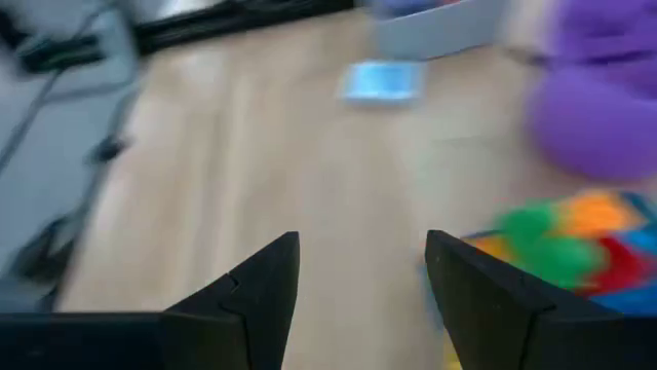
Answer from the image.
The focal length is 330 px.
**distance from the surface at (390, 230) to the surface at (122, 61)?**
53.3 cm

**Of the surface at (426, 159) and the surface at (136, 142), which sits deeper in the scene?**
the surface at (136, 142)

**What's the depth to the surface at (170, 72)?**
58.8 cm

**Compare the surface at (424, 309) with the surface at (122, 61): which one is closer to the camera?**
the surface at (424, 309)

**what depth is the surface at (390, 230) at**
35.5 cm

**Give the depth of the surface at (473, 188) relative to the camera.**
36.2 cm

